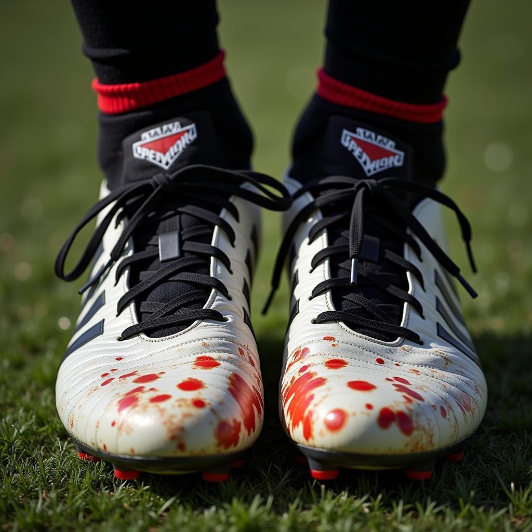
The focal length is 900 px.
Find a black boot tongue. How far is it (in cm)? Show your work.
Pixel: (170, 147)
Edges: (122, 161), (215, 134)
Size in the image = √((215 − 122)² + (161 − 134)²) = 97 px
Real size ≈ 5.6 cm
Distance from the camera = focal length × real size ÷ size in the image = 900 × 5.6 ÷ 97 = 52.0 cm
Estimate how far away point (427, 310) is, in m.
0.496
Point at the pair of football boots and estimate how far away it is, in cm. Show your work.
Pixel: (202, 330)
Edges: (84, 304), (461, 320)
Size in the image = √((461 − 84)² + (320 − 304)²) = 377 px
Real size ≈ 20.2 cm
Distance from the camera = focal length × real size ÷ size in the image = 900 × 20.2 ÷ 377 = 48.2 cm
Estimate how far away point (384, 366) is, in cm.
44.9
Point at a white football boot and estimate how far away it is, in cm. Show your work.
Pixel: (168, 316)
Edges: (151, 470), (189, 119)
Size in the image = √((189 − 151)² + (470 − 119)²) = 353 px
Real size ≈ 18.7 cm
Distance from the camera = focal length × real size ÷ size in the image = 900 × 18.7 ÷ 353 = 47.7 cm
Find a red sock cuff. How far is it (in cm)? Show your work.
Pixel: (157, 87)
Edges: (98, 103), (225, 70)
Size in the image = √((225 − 98)² + (103 − 70)²) = 131 px
Real size ≈ 7.6 cm
Distance from the camera = focal length × real size ÷ size in the image = 900 × 7.6 ÷ 131 = 52.2 cm
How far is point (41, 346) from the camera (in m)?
0.629
